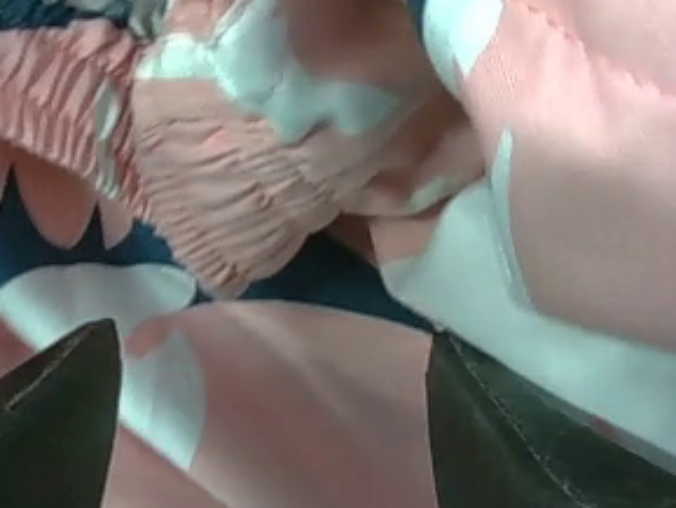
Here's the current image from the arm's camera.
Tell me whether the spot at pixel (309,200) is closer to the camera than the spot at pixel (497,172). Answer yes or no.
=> No.
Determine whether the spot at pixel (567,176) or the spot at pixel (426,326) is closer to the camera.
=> The spot at pixel (567,176).
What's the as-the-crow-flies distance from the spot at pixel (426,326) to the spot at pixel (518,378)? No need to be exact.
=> 5 centimetres.
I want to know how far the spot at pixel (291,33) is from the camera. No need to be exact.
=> 11 centimetres.
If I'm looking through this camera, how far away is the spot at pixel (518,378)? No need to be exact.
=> 12 centimetres.
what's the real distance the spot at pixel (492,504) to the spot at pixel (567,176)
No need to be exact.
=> 4 centimetres.
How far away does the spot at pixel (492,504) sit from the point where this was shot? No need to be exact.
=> 10 centimetres.
